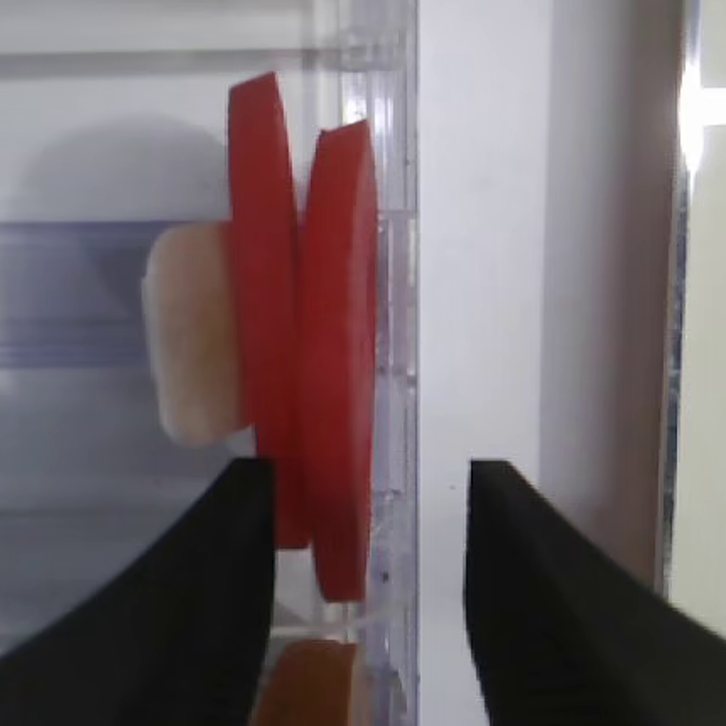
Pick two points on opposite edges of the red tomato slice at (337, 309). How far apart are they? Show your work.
Actual size ≈ 7.2 cm
Opposite edges: (330, 600), (342, 129)
Size in the image = √((342 - 330)² + (600 - 129)²) = 471 px
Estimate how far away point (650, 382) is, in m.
0.200
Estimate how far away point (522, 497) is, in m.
0.103
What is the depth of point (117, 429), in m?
0.200
